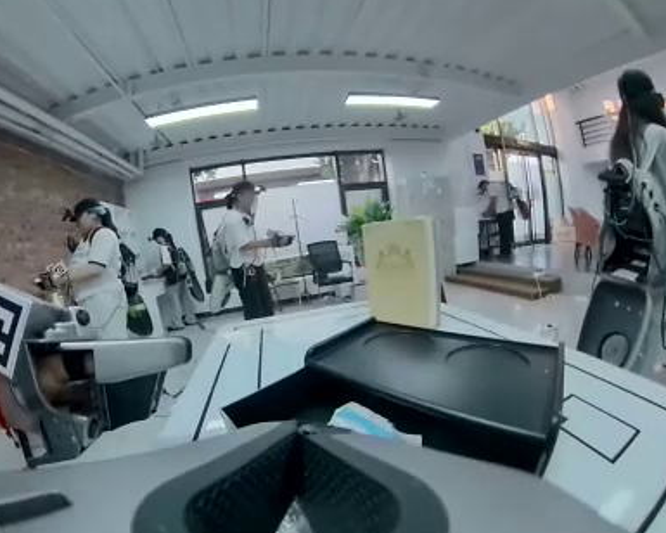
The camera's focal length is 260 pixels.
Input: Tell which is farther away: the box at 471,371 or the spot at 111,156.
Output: The spot at 111,156
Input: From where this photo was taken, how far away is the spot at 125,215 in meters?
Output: About 3.16 m
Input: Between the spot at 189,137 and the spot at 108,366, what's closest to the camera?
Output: The spot at 108,366
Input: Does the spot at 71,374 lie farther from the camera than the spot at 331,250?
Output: No
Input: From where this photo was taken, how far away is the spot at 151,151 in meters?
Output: About 3.68 m
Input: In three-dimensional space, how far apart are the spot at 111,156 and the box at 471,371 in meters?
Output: About 4.23 m
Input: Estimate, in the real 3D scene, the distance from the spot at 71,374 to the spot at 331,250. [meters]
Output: About 3.69 m
